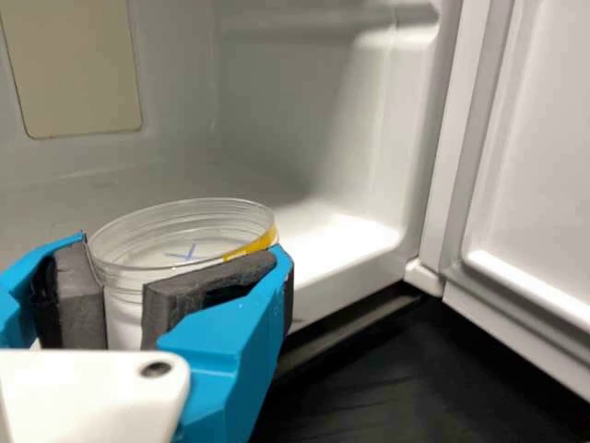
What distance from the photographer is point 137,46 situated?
1.289 feet

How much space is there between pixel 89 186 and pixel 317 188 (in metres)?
0.21

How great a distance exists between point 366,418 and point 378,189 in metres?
0.14

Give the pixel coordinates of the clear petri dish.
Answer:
[185, 232]

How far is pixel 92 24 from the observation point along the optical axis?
1.209ft

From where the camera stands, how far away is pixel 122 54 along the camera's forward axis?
389mm

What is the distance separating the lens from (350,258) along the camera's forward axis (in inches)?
10.32

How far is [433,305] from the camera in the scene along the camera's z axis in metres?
0.32

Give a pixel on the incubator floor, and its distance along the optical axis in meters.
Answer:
(350,240), 0.285 meters

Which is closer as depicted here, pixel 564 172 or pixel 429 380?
pixel 564 172

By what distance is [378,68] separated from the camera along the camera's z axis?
0.871 feet

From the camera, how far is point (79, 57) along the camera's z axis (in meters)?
0.37

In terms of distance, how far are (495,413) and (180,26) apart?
1.332ft

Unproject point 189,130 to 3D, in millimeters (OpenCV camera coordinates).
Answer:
(-109, -94, 442)

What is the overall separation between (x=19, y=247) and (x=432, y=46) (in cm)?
28.5

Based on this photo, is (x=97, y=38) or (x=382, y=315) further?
(x=97, y=38)

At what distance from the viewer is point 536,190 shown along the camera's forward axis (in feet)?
0.68

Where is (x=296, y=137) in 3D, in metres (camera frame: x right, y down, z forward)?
(0.004, -0.069, 0.353)

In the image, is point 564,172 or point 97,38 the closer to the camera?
point 564,172
